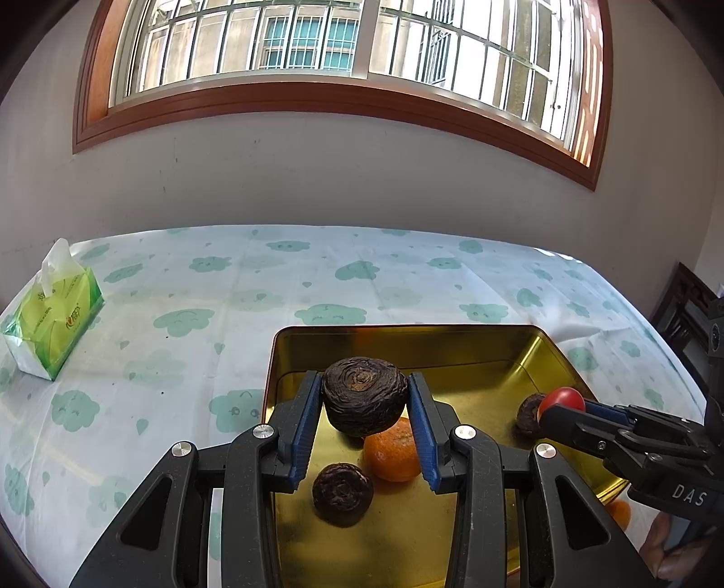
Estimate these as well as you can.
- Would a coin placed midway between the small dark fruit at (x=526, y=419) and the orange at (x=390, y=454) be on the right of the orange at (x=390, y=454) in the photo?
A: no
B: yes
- B: yes
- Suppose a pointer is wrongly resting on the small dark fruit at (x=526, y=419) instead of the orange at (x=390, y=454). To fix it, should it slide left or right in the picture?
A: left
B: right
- A: left
